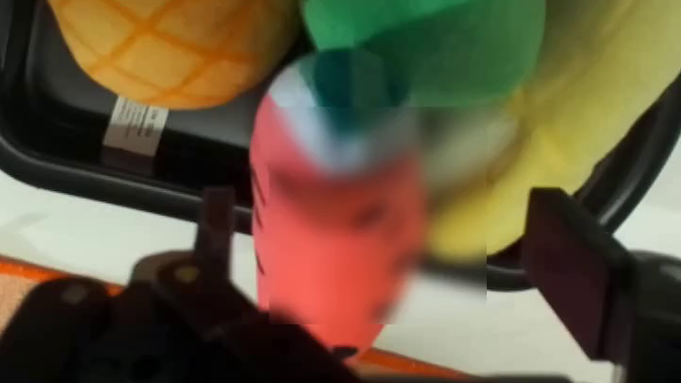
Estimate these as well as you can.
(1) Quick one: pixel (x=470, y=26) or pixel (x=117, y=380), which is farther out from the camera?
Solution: Pixel (x=470, y=26).
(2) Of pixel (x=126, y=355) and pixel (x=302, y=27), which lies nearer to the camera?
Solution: Pixel (x=126, y=355).
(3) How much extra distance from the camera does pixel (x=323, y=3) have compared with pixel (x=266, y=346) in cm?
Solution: 9.1 centimeters.
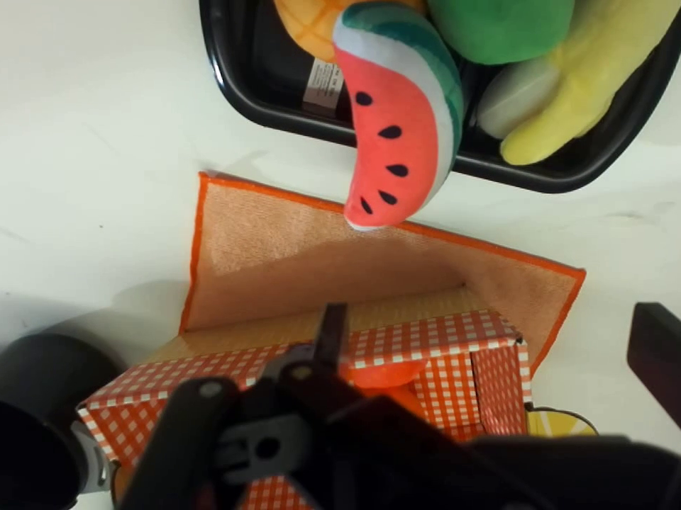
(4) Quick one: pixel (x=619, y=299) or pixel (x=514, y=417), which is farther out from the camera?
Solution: Pixel (x=619, y=299).
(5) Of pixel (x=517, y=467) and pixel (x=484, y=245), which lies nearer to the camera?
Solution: Pixel (x=517, y=467).
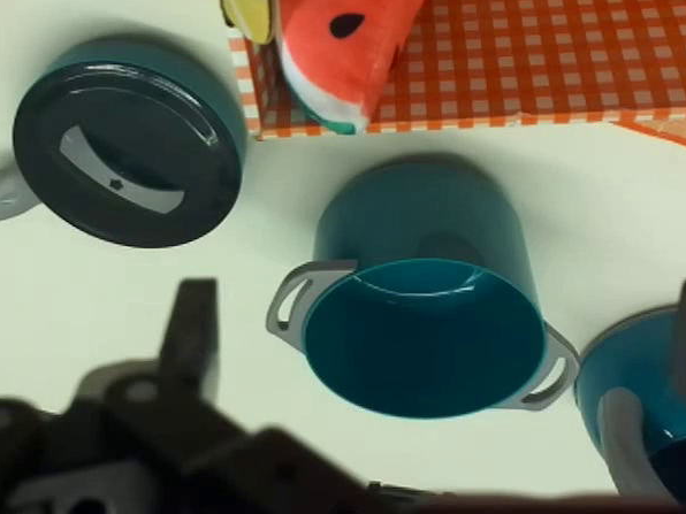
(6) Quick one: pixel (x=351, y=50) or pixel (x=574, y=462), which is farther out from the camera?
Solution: Pixel (x=574, y=462).
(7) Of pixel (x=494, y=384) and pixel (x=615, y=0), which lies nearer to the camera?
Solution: Pixel (x=615, y=0).
